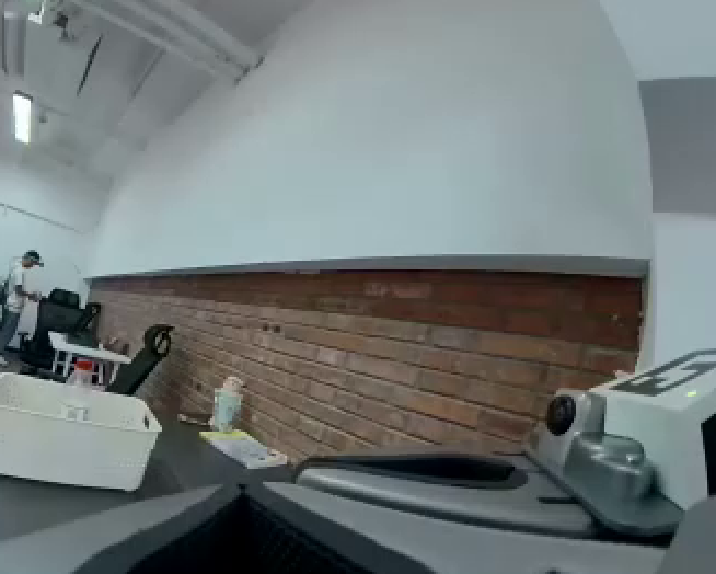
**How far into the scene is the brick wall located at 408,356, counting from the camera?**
94.0 cm

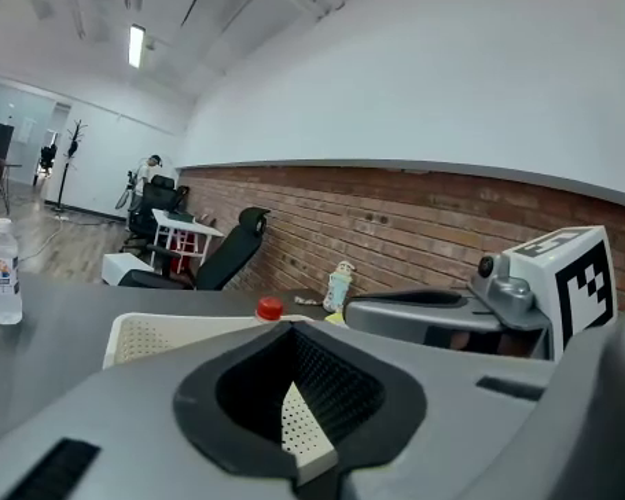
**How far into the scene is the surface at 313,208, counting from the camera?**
118.5 cm

